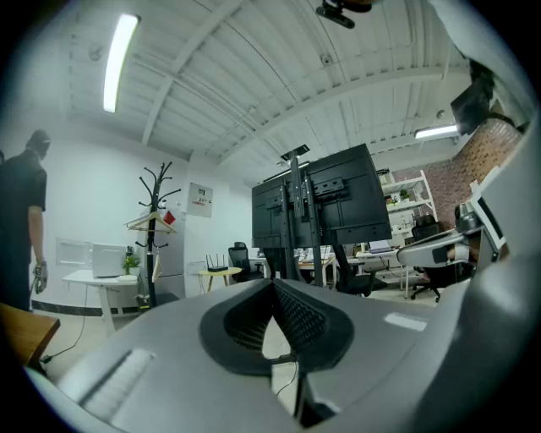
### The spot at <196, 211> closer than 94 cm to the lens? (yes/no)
No.

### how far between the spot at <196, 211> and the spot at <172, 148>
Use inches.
About 54.3 in.

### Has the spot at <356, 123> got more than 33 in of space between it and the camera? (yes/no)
Yes.

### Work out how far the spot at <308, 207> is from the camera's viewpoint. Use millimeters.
About 810 mm.

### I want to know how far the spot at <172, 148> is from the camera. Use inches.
About 75.7 in.

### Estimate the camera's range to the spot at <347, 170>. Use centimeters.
About 79.1 cm.

